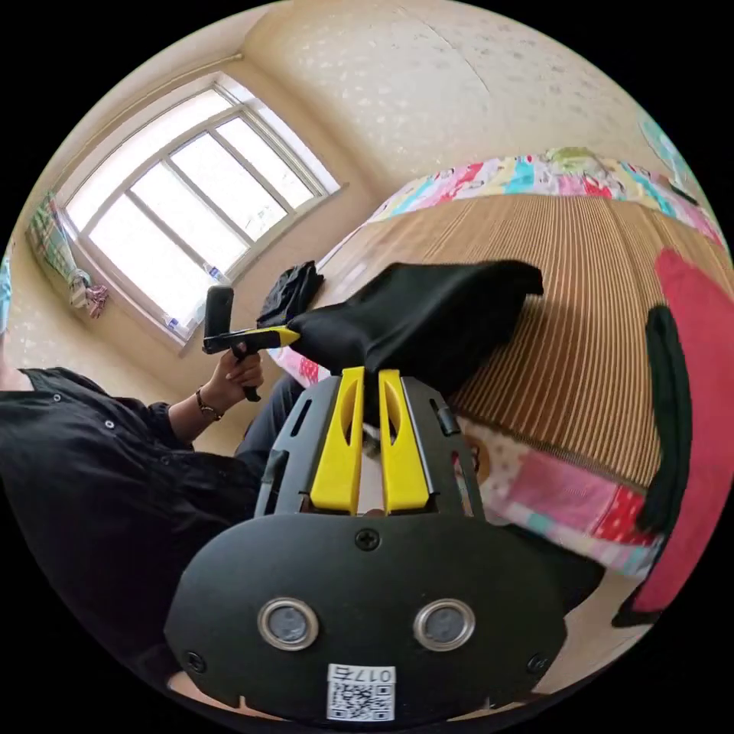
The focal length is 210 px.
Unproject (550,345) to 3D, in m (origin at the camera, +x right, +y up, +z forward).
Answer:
(0.266, 0.043, 0.239)

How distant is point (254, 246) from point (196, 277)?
1.811 ft

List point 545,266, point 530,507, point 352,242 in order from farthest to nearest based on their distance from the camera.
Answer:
point 352,242
point 545,266
point 530,507

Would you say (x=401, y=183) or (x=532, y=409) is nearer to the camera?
(x=532, y=409)

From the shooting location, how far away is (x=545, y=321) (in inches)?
10.24

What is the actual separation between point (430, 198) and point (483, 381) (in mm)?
1170

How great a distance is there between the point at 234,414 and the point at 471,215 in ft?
6.916

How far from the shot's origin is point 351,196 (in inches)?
63.94

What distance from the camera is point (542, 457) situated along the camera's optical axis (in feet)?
0.600

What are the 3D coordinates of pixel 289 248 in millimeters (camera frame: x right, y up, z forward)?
(-630, 1047, 1530)

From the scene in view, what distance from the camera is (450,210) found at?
26.80 inches

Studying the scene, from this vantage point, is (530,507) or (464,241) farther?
(464,241)

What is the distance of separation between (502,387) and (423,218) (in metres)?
0.876

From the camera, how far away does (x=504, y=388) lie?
0.254m

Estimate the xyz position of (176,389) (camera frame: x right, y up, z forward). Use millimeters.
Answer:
(-1526, -109, 1328)

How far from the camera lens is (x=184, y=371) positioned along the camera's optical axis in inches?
53.01

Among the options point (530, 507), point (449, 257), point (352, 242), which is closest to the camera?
point (530, 507)

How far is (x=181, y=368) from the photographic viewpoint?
1325 mm

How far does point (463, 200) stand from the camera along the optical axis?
0.676 m

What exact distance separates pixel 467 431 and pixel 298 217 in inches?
78.69

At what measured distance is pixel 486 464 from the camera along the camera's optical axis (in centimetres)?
22.7

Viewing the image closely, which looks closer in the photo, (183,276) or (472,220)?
(472,220)

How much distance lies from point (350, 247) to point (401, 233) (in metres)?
0.391
